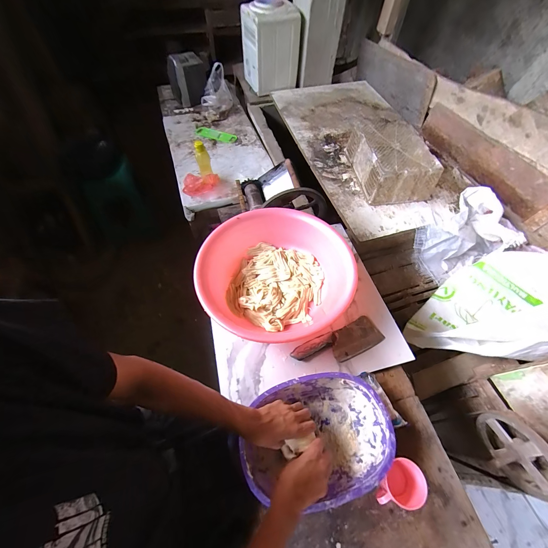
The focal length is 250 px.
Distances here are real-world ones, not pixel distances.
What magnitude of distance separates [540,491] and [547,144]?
1.331 meters

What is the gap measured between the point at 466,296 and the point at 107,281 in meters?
2.048

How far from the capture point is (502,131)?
125.1 cm

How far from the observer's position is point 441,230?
3.888ft

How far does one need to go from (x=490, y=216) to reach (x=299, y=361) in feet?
3.953

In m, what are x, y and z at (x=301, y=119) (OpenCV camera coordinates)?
(0.192, -1.060, 1.728)

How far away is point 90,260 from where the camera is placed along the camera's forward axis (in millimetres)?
1737

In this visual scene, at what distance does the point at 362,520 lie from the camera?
496 millimetres

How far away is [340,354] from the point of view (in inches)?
25.42

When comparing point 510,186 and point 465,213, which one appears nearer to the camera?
point 465,213

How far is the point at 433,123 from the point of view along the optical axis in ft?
5.087

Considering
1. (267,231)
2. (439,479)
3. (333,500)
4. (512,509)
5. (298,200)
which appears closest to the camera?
(333,500)

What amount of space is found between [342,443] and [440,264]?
1088 millimetres

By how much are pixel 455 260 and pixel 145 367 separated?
1477 mm

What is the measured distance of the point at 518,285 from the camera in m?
1.004

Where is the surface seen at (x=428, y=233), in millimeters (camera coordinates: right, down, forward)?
(739, -193, 1208)

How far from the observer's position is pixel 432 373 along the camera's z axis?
87.6 centimetres

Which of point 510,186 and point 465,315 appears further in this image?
point 510,186

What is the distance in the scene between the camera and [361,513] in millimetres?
502

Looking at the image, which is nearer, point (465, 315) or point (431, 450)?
point (431, 450)

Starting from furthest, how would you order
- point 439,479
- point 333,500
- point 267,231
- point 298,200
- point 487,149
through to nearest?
point 487,149 → point 298,200 → point 267,231 → point 439,479 → point 333,500

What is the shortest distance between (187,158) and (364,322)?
1324 millimetres

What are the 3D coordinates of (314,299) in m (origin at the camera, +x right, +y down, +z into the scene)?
(0.118, 0.073, 0.727)
